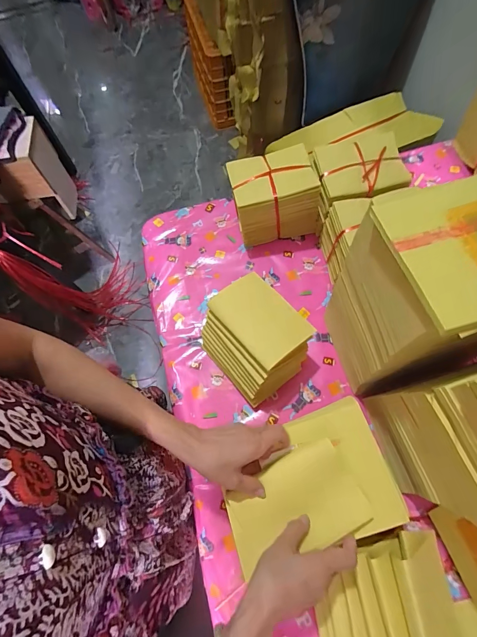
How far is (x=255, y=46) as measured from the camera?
112.5cm

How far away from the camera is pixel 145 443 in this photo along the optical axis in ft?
1.41

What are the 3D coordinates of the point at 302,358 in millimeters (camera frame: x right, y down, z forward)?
(116, 72, 589)

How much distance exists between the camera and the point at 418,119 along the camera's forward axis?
97.6 centimetres

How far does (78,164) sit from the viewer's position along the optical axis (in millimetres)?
2046

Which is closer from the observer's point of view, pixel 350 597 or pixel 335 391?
pixel 350 597

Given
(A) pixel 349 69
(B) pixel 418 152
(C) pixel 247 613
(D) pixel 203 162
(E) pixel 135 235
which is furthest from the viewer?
(D) pixel 203 162

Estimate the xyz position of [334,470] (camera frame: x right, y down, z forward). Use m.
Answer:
(0.131, 0.208, 0.443)

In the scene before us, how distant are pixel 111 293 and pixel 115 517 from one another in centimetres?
135.3

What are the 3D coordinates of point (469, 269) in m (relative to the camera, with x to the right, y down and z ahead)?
(0.228, -0.048, 0.320)

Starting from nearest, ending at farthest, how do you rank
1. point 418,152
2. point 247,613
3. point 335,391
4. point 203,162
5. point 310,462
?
point 247,613, point 310,462, point 335,391, point 418,152, point 203,162

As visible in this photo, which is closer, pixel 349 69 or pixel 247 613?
pixel 247 613

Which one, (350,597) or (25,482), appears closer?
(25,482)

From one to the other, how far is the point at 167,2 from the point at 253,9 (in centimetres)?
133.7

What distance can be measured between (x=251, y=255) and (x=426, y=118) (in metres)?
0.75

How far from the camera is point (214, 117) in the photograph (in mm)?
1777

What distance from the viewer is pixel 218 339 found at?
1.892ft

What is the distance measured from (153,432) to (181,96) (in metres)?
2.19

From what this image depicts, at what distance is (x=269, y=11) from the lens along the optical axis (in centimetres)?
92.8

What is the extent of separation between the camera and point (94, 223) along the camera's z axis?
168.6cm

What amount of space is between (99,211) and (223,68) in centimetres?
90.9

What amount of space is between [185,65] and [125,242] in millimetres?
1170

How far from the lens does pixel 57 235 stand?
1442 mm
